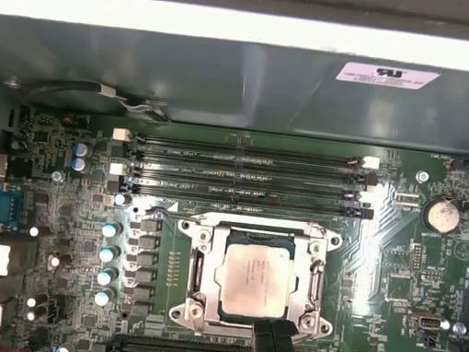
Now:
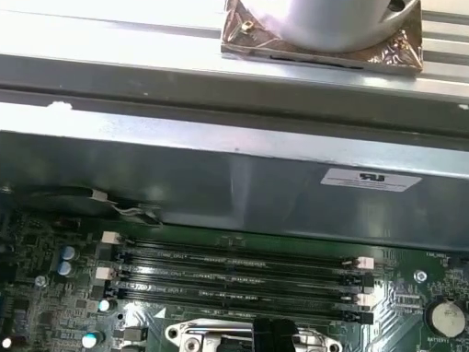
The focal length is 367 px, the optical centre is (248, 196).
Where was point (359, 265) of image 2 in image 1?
[364, 165]
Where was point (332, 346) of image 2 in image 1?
[333, 239]
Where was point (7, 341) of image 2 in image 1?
[34, 230]
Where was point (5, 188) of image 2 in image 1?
[11, 82]
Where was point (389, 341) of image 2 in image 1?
[386, 235]
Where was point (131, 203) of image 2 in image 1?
[139, 99]
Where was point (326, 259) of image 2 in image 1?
[333, 158]
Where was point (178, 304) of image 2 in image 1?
[190, 199]
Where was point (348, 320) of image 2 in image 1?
[349, 215]
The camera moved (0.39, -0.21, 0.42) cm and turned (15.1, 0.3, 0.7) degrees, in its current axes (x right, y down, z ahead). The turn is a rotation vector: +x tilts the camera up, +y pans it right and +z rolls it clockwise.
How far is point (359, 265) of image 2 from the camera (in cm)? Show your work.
Same point in image 1: (364, 165)
Lens distortion: small
With the camera's turn undone = (364, 165) rotated by (-15.1, -0.3, -0.7) degrees = (363, 261)
Parallax in x = 363 - 359 = 4 px, too small to triangulate
Depth by eye ~ 20.9 cm
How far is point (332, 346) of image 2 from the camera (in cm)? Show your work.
Same point in image 1: (333, 239)
Lens distortion: small
With the camera's turn undone = (333, 239) rotated by (-15.1, -0.3, -0.7) degrees = (338, 341)
Parallax in x = 338 - 332 = 6 px, too small to triangulate
Depth by eye ~ 21.2 cm
